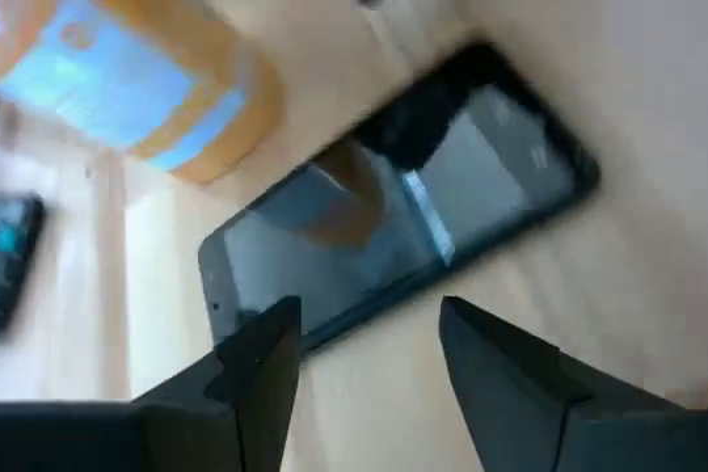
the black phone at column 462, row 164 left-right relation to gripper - Right
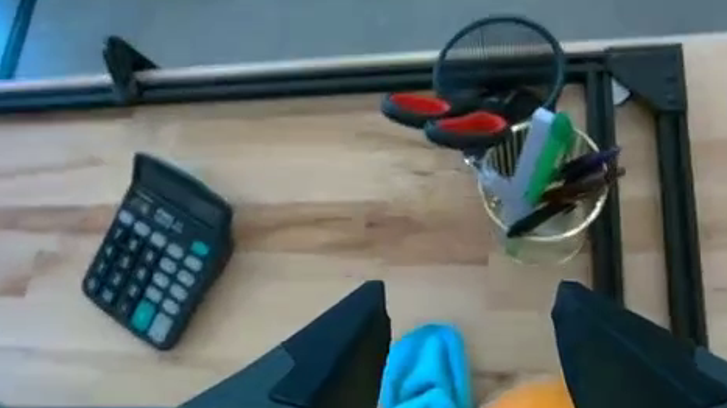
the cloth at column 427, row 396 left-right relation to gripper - Left
